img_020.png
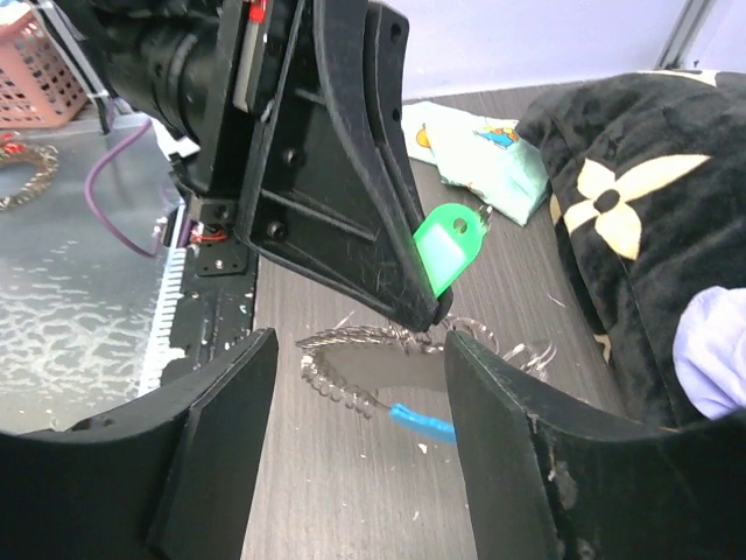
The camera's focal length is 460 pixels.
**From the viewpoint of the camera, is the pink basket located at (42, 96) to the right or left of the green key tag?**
left

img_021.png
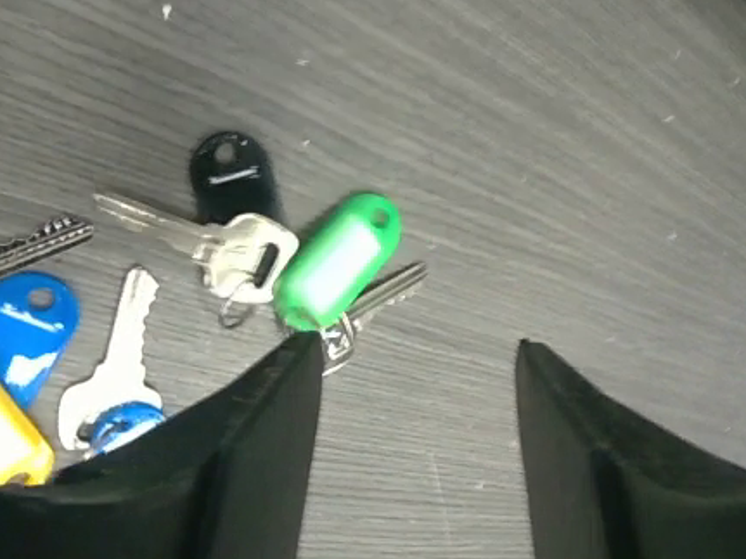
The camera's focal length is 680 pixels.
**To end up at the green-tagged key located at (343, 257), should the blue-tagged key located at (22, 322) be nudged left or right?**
right

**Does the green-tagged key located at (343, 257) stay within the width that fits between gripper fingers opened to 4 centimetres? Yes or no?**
yes

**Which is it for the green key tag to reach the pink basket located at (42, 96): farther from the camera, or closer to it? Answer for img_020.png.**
farther

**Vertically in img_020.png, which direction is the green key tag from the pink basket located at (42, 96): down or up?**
down

